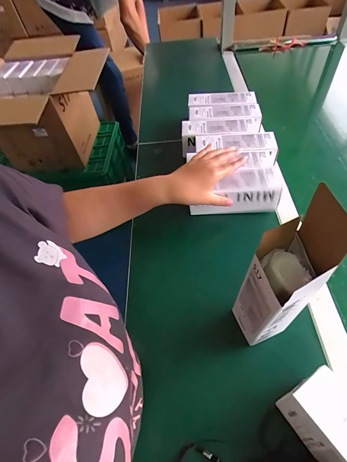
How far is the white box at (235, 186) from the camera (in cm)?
50.9
